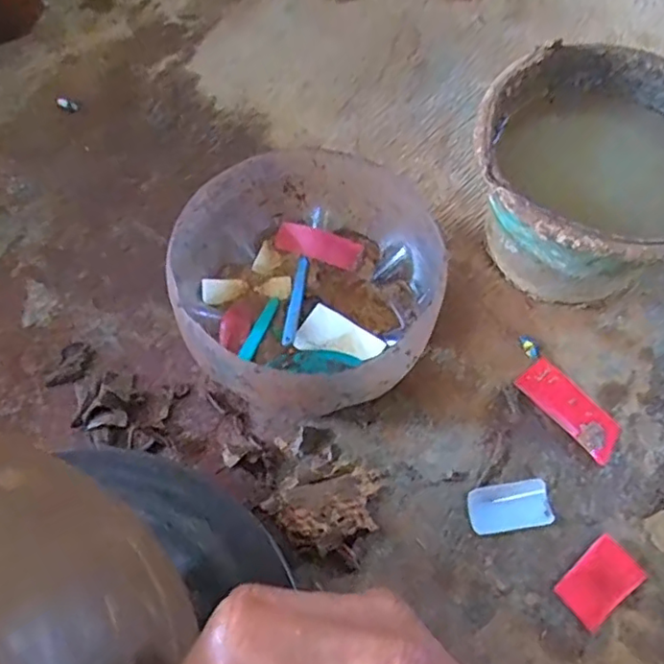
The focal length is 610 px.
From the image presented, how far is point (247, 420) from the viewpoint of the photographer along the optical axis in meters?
0.588

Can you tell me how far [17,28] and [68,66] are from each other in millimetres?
111

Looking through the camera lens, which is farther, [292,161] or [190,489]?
[292,161]

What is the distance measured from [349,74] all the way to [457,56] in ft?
0.523

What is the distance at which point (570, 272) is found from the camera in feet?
1.873

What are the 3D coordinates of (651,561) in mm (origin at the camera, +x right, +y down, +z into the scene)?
(283, 204, 540)

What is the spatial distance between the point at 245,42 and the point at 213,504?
25.99 inches

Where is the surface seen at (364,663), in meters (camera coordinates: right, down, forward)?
(0.009, 0.095, 0.174)

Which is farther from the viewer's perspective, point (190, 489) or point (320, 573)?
point (320, 573)

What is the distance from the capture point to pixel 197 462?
56.5 centimetres

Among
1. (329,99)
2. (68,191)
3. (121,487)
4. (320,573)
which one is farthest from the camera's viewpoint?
(329,99)

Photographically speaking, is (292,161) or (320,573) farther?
(292,161)

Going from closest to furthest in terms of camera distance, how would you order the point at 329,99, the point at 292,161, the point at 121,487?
the point at 121,487, the point at 292,161, the point at 329,99

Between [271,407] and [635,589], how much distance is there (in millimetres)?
350

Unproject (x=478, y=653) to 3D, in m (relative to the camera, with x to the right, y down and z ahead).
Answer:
(0.120, 0.265, 0.500)

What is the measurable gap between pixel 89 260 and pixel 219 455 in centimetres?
26.9

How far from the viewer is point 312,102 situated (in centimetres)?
80.5

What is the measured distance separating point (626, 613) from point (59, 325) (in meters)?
0.595

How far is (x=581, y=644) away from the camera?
505mm

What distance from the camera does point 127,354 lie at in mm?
616

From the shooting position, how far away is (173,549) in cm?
44.6

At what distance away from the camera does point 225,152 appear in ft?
2.475

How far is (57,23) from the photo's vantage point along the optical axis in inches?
32.79
